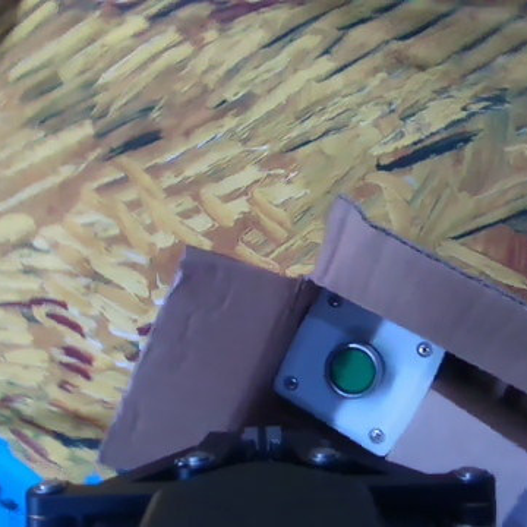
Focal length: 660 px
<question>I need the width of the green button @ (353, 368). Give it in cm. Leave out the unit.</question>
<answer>2.5</answer>
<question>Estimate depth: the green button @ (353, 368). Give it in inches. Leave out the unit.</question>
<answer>13.7</answer>
